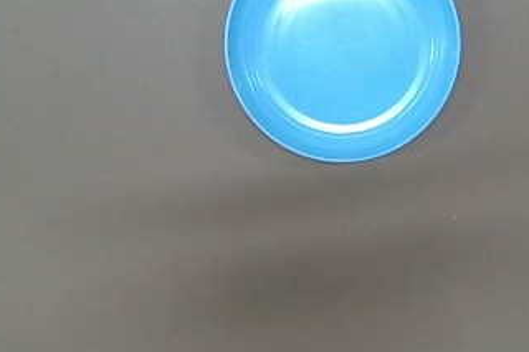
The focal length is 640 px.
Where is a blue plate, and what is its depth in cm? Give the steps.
Pixel: (344, 23)
Endpoints: (225, 43), (460, 43)
Apparent size = 460 - 225 = 235 px
Actual size ~ 19.7 cm
Depth = focal length * actual size / apparent size = 640 * 19.7 / 235 = 53.7 cm
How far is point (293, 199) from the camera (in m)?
0.581
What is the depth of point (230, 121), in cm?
56.9
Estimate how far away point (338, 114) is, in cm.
56.3
